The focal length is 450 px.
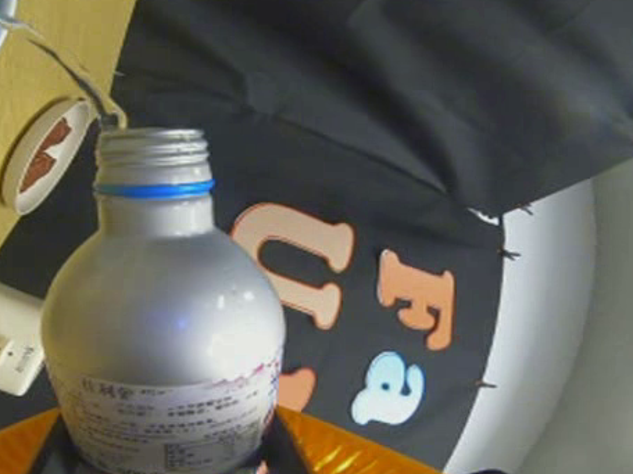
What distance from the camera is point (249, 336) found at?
10.0 cm

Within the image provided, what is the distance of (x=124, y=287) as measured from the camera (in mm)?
90

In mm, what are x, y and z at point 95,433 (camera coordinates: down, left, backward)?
(58, 52, -94)

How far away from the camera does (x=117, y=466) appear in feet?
0.32

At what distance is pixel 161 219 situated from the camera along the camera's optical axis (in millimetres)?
95

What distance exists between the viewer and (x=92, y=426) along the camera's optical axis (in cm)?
9.4

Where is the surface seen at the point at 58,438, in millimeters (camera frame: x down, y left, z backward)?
(66, 67, -100)

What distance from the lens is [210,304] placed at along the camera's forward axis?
95 mm

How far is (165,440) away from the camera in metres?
0.09

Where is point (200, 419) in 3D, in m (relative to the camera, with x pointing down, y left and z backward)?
(0.049, 0.024, -0.096)

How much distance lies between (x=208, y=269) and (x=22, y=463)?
0.07 meters

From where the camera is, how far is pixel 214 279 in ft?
0.32

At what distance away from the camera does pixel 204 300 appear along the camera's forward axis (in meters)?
0.09

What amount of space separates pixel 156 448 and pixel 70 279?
5.2cm
